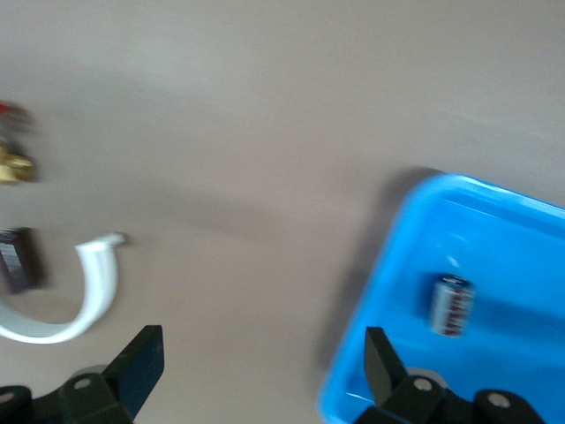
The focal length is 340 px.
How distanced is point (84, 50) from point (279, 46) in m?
0.167

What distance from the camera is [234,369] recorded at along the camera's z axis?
0.358 metres

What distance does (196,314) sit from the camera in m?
0.345

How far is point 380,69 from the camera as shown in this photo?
10.59 inches

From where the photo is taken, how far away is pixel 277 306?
33.3 centimetres

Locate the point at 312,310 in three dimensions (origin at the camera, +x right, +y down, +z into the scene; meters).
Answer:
(0.027, 0.091, 0.330)

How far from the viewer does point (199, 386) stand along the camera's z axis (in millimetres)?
368

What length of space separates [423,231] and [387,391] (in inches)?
8.11

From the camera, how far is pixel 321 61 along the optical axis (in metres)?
0.272

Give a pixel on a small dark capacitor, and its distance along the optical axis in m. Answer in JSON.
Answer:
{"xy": [450, 305], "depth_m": 0.282}

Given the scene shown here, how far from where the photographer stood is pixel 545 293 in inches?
11.80

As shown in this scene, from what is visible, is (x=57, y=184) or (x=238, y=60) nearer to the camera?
(x=238, y=60)

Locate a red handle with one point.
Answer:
[3,109]

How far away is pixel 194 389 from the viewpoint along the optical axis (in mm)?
370

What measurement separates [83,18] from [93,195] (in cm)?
15.1

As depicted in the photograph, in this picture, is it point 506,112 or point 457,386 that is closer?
point 506,112

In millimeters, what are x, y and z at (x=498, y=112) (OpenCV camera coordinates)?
(168, -82, 268)

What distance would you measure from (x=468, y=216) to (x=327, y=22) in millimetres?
197

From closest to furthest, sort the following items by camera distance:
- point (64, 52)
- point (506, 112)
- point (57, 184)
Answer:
point (506, 112) → point (64, 52) → point (57, 184)
